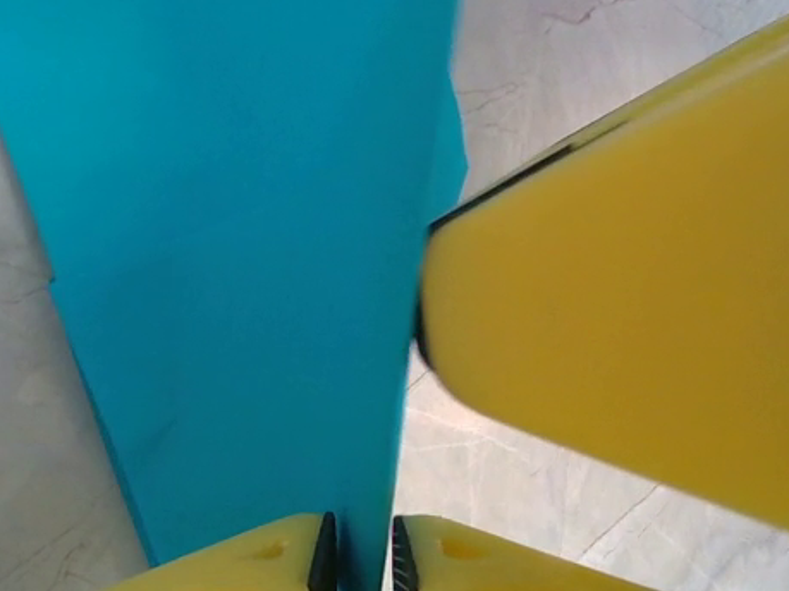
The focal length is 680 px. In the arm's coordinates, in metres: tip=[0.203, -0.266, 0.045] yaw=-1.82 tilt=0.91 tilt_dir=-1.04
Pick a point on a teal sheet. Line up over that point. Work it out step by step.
Teal sheet: at (208, 55)
Where the gripper would land: (364, 549)
Offset right in the image ≈ -0.014 m
Offset up in the image ≈ 0.076 m
Image right, in the arm's axes = (cos(yaw), sin(yaw)) = (cos(-1.82), sin(-1.82)) = (-0.247, -0.969)
Image up, in the arm's axes = (-sin(yaw), cos(yaw)) = (0.969, -0.247)
Move = offset right · image right + offset up · image up = -0.014 · (-0.247, -0.969) + 0.076 · (0.969, -0.247) = (0.077, -0.005) m
New position = tip + move = (0.203, -0.266) + (0.077, -0.005) = (0.280, -0.271) m
Distance to move = √(0.077² + (-0.005)²) = 0.077 m
Lined up before moving (within 0.02 m)? 0.077 ≥ 0.02, so no
